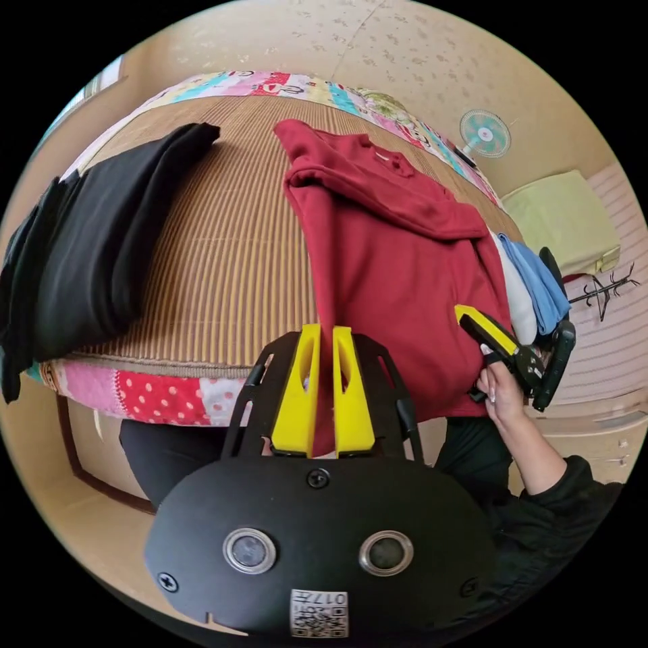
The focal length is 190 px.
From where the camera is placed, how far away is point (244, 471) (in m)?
0.046

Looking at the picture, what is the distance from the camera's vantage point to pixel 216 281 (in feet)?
0.650

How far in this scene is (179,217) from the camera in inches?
7.76

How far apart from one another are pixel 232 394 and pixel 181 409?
0.237ft

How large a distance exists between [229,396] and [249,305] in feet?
0.343

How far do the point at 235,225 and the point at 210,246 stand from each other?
47mm

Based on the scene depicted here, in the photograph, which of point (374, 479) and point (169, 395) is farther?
point (169, 395)

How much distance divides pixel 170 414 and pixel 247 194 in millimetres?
324

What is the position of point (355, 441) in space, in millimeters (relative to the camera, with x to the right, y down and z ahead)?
(10, 41, 63)

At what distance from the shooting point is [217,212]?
8.48 inches

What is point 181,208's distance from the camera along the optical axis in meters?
0.201

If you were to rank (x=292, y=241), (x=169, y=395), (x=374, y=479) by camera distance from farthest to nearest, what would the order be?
1. (x=292, y=241)
2. (x=169, y=395)
3. (x=374, y=479)

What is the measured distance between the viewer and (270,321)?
0.686 feet

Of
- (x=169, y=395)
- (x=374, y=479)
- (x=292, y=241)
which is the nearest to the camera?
(x=374, y=479)

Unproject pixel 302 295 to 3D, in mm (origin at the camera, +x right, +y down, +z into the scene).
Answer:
(-30, -43, 228)

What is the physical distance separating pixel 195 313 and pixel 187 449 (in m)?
0.181

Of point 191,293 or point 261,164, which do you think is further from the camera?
point 261,164

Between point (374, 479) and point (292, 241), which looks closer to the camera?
point (374, 479)

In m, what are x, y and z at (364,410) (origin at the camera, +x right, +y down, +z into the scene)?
(0.015, 0.033, 0.073)

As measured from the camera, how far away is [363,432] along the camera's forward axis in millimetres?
65

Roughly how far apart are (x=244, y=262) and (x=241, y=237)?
1.63 inches

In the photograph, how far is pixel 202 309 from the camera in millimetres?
187

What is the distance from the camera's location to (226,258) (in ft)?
0.682
